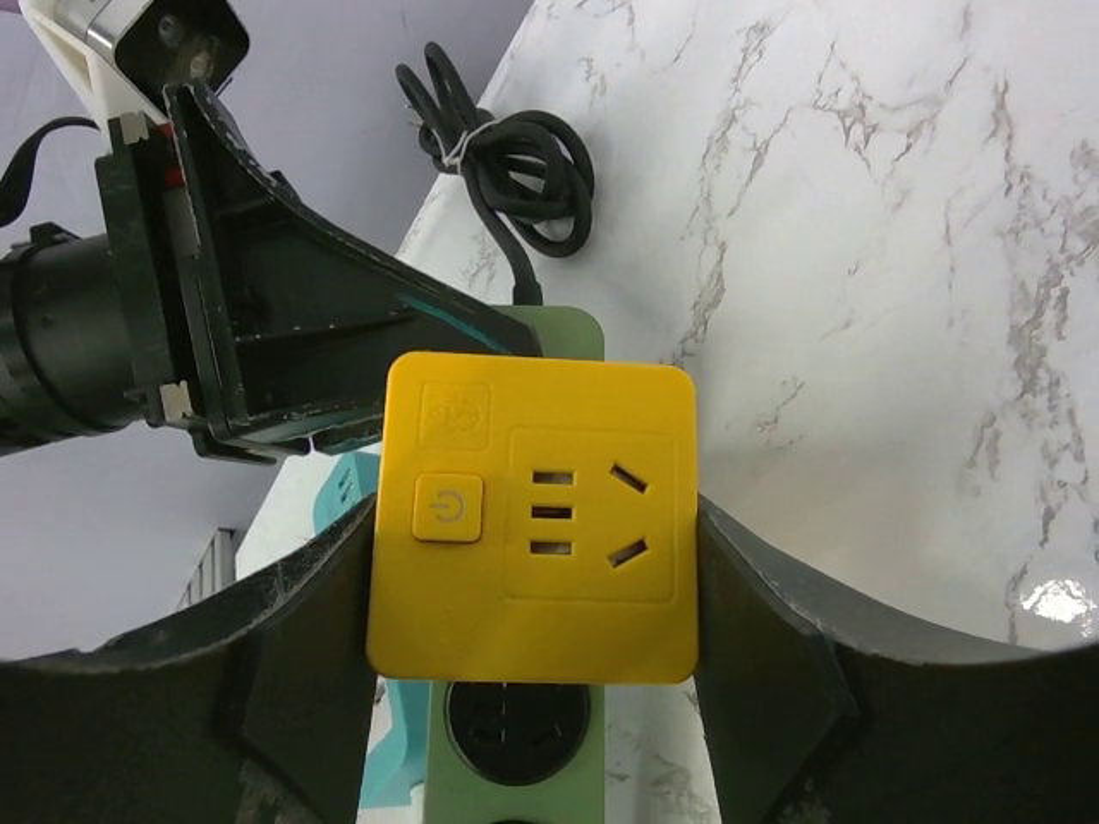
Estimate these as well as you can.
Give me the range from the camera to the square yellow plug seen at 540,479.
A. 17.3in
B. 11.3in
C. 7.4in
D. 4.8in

D

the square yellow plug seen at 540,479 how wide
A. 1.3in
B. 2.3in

B

